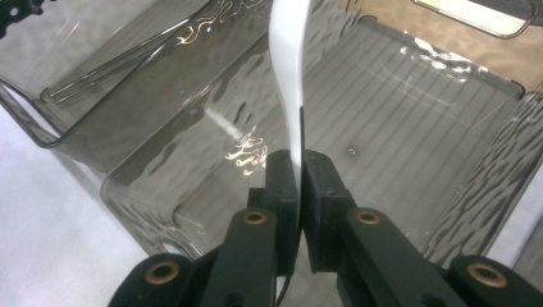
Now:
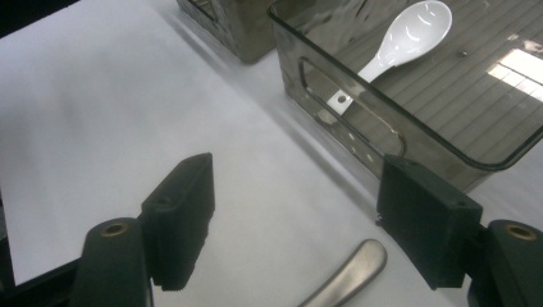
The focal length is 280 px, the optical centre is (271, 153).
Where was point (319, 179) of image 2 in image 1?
out of view
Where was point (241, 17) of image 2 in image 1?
[94, 155]
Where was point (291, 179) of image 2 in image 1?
out of view
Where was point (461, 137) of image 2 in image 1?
hidden
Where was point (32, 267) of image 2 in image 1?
out of view
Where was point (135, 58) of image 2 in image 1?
out of view
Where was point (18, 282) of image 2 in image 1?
out of view
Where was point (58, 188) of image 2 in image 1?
out of view
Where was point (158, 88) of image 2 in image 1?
[20, 228]
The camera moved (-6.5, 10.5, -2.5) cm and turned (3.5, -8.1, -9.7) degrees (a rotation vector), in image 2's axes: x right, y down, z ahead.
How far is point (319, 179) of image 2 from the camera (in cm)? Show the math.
In image 1: out of view, so can't triangulate
Depth by eye ≈ 19.6 cm
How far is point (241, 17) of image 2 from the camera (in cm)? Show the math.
In image 1: (94, 155)
Lens distortion: small
Corrected for the turn = (94, 155) rotated by (-3.5, 8.1, 9.7) degrees = (146, 147)
Shift in y = 147 - 17 = 130 px
Pixels from centre = 147 - 153 = -6 px
Depth = (focal length * move down - pixels from centre * move ahead) / shift = (280 * 10.5 - (-6) * (-2.5)) / 130 = (2940 - 15) / 130 = 2925 / 130 = 22.5 cm
